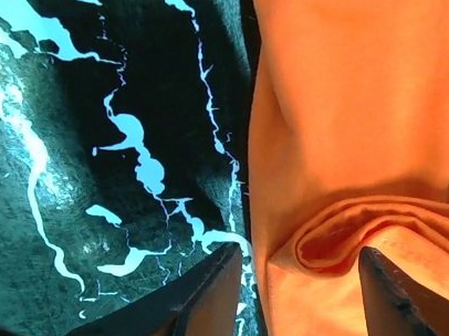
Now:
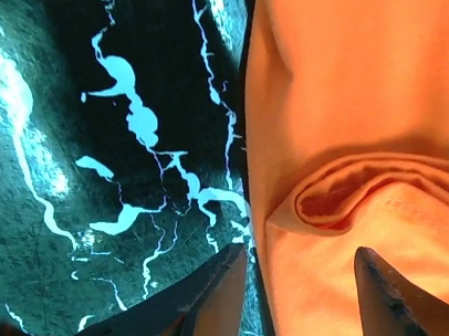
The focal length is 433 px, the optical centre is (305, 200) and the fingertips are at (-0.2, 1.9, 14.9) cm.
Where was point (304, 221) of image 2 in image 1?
[304, 264]
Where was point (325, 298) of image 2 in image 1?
[324, 332]
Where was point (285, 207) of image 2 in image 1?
[286, 250]
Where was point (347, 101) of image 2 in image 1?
[346, 149]
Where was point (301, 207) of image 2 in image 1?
[301, 251]
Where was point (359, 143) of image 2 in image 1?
[358, 186]
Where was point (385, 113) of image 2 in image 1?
[382, 158]
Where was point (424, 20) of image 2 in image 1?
[420, 72]
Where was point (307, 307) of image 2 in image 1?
out of view
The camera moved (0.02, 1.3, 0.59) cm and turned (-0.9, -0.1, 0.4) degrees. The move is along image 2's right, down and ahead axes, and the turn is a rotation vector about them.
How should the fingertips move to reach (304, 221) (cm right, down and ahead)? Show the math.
Same point in image 1: (304, 264)
Lens distortion: small
Corrected for the turn = (304, 264) rotated by (0.9, 0.1, -0.4) degrees = (305, 257)
Disparity in y = 257 - 221 = 36 px
Pixels from centre = 257 - 200 = 57 px
Depth = (focal length · move down - pixels from centre · move ahead) / disparity = (433 · 1.3 - 57 · 0.59) / 36 = (562.9 - 33.63) / 36 = 529.27 / 36 = 14.7 cm
Right of the camera = (x - centre x) · depth / focal length = (304 - 305) · 14.7 / 433 = 0.0 cm
Down from the camera = (y - centre y) · depth / focal length = (221 - 200) · 14.7 / 433 = 0.7 cm
From the fingertips = (right, down, depth) - fingertips = (0.0, 0.7, 14.7) - (-0.2, 1.9, 14.9) = (0.2, -1.2, -0.2) cm
Would closing now pinch that exact spot? maybe
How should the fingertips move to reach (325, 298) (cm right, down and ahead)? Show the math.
Same point in image 1: (324, 332)
Lens distortion: small
Corrected for the turn = (324, 332) rotated by (0.9, 0.1, -0.4) degrees = (326, 324)
Disparity in y = 324 - 298 = 26 px
Pixels from centre = 324 - 200 = 124 px
Depth = (focal length · move down - pixels from centre · move ahead) / disparity = (433 · 1.3 - 124 · 0.59) / 26 = (562.9 - 73.16) / 26 = 489.74 / 26 = 18.8 cm
Right of the camera = (x - centre x) · depth / focal length = (325 - 305) · 18.8 / 433 = 0.9 cm
Down from the camera = (y - centre y) · depth / focal length = (298 - 200) · 18.8 / 433 = 4.3 cm
From the fingertips = (right, down, depth) - fingertips = (0.9, 4.3, 18.8) - (-0.2, 1.9, 14.9) = (1.1, 2.4, 3.9) cm
Would closing now pinch that exact spot? no
